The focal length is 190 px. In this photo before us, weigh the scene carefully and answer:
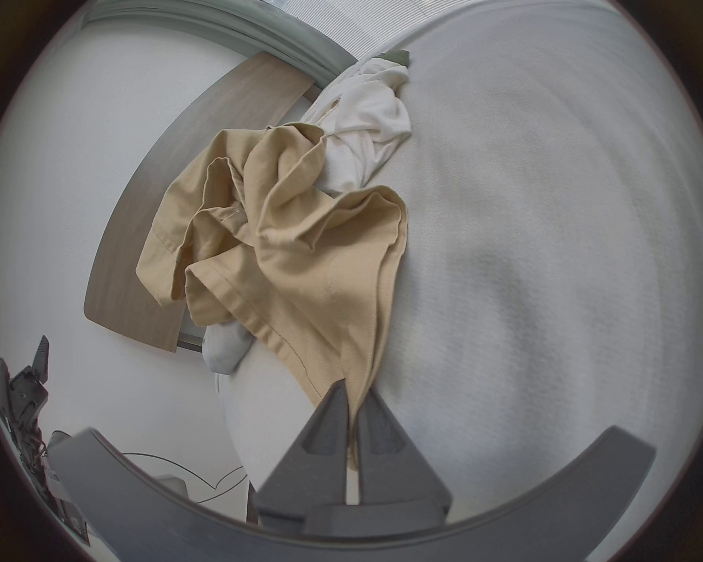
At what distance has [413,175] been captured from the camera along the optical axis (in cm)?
10.5

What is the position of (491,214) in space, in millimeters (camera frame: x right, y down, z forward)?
(58, -28, 65)

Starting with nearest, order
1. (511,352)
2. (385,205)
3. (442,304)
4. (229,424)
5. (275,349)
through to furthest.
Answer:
(511,352)
(442,304)
(385,205)
(275,349)
(229,424)

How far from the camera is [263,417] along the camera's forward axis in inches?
5.42

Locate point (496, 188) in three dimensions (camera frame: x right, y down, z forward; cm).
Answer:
(6.4, -4.1, 6.6)

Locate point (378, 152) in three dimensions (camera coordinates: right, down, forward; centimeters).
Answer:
(2.2, -10.2, 13.2)

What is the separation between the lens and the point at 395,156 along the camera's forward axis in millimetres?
125

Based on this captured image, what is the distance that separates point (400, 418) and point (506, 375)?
0.142ft

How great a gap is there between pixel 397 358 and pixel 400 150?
5.57 inches

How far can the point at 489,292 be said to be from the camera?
2.31 inches

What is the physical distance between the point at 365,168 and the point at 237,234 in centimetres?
10.8

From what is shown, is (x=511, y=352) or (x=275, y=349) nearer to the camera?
(x=511, y=352)

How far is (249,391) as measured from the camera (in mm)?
171

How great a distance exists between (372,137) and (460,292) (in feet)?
0.455

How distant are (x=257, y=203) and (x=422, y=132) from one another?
127 mm

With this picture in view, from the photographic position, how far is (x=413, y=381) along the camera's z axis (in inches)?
2.67

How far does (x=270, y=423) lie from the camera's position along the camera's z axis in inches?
4.99

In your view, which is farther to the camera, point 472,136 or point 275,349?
point 275,349

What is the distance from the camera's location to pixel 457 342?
2.42 inches

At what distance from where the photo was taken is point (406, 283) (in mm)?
87

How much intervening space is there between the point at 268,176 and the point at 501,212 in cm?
14.0

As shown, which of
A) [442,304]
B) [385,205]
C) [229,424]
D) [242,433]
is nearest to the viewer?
[442,304]
